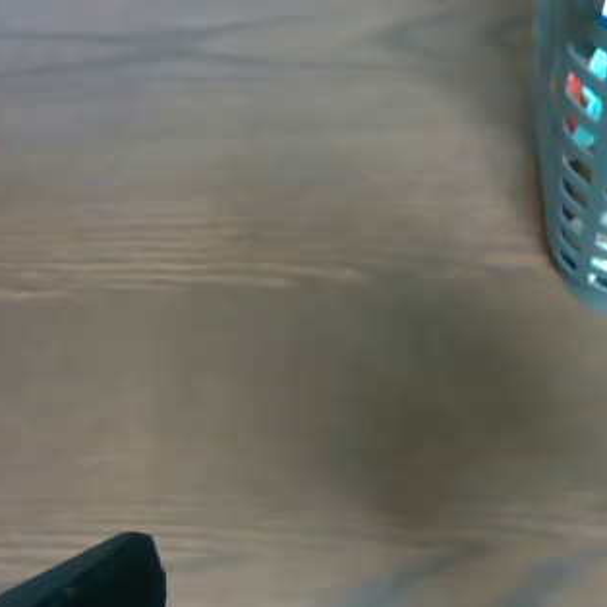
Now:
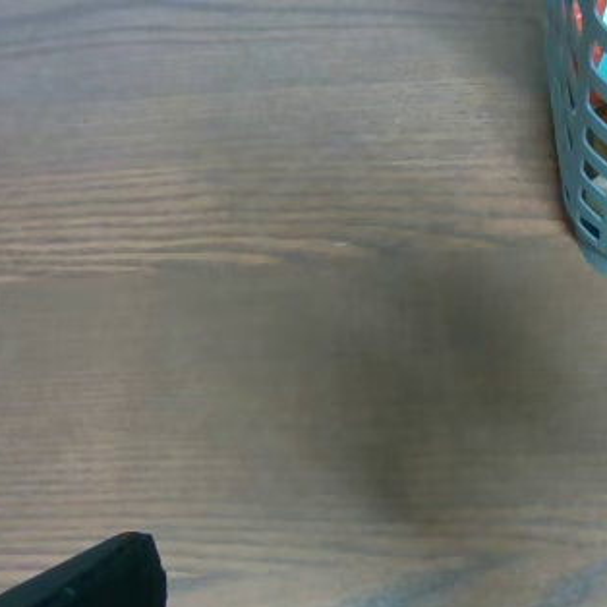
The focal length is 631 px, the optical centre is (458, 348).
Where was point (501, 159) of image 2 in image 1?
[494, 201]
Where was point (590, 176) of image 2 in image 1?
[568, 218]
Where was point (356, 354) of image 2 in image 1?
[361, 367]
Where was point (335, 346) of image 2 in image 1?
[343, 360]
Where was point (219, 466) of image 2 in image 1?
[237, 462]
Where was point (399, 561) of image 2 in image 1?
[394, 548]
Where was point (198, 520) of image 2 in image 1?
[217, 509]
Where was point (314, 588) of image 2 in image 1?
[318, 570]
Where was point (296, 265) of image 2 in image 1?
[310, 289]
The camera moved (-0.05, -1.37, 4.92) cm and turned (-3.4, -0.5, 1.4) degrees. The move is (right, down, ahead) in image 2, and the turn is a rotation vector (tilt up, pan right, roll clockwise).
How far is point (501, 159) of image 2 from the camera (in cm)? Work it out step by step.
Match in image 1: (494, 201)
Lens distortion: small
Without the rotation = (494, 201) rotated by (3.4, 0.5, -1.4) degrees = (496, 160)
Disparity in x = 496 - 501 = -5 px, too small to triangulate
Depth ≈ 42.0 cm
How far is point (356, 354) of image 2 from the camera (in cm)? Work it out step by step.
Match in image 1: (361, 367)
Lens distortion: small
Without the rotation = (361, 367) rotated by (3.4, 0.5, -1.4) degrees = (367, 332)
Disparity in y = 332 - 354 = -22 px
Pixels from centre = 332 - 348 = -16 px
Depth = (focal length × move down - pixels from centre × move ahead) / disparity = (631 × (-1.37) - (-16) × 4.92) / (-22) = (-864.47 - (-78.72)) / (-22) = -785.75 / (-22) = 35.7 cm
